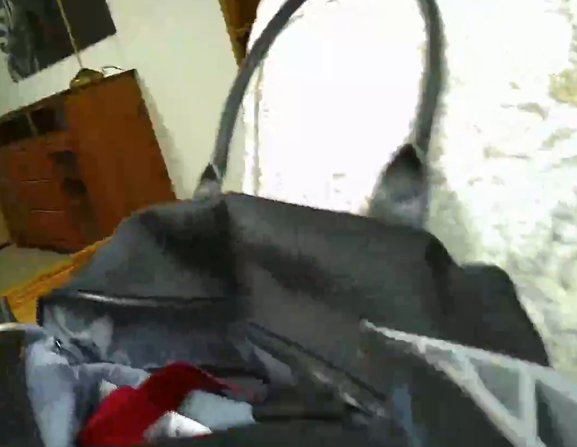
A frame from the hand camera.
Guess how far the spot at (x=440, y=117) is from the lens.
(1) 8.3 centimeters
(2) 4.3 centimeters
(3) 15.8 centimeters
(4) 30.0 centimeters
4
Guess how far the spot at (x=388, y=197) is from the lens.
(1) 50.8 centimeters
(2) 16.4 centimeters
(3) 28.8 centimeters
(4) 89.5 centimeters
3
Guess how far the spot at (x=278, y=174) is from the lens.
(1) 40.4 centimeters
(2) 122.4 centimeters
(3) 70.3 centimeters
1
